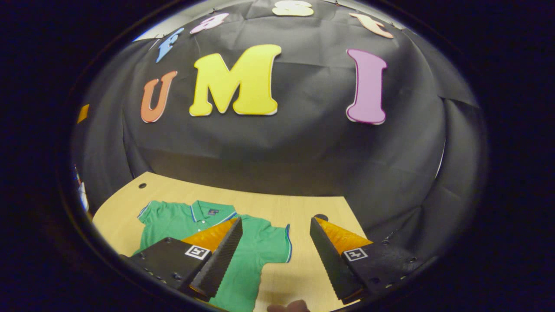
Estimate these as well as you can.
Q: depth of point (x=262, y=88)
A: 56.3 cm
B: 119.7 cm
C: 82.1 cm
D: 38.6 cm
A: D
Q: For this image, determine the depth of point (x=184, y=71).
A: 125.9 cm
B: 19.6 cm
C: 67.7 cm
D: 36.4 cm
A: D
Q: Estimate the camera's range to the table at pixel (x=299, y=208).
A: 26.2 cm
B: 49.9 cm
A: B
Q: If you measured straight from the shirt at pixel (x=181, y=223) to the table at pixel (x=299, y=208) with a ruler, what would you get?
A: 87.3 cm
B: 175.6 cm
C: 21.6 cm
D: 43.4 cm
A: D
Q: Is the shirt at pixel (x=181, y=223) farther from the camera than point (x=227, y=233), or is it the other way around?
A: the shirt at pixel (x=181, y=223)
B: point (x=227, y=233)
A: A
